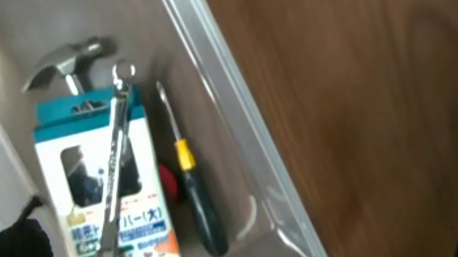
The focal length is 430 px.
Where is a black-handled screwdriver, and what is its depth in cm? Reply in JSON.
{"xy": [210, 230], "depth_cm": 34.3}
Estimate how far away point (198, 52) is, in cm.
35.6
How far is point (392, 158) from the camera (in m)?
0.395
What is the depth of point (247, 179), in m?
0.368
